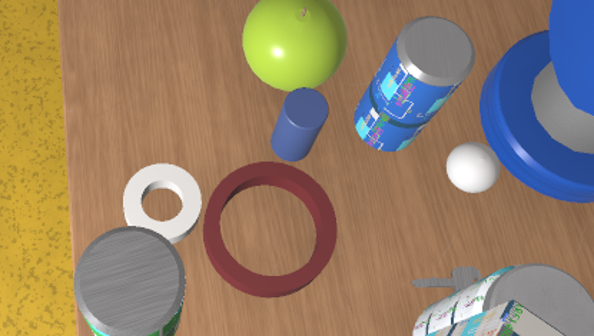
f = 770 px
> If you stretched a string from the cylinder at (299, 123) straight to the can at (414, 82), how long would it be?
approx. 8.7 cm
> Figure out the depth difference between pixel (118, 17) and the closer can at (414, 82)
approx. 11.8 cm
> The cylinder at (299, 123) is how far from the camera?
approx. 55.8 cm
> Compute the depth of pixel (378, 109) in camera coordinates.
approx. 58.3 cm
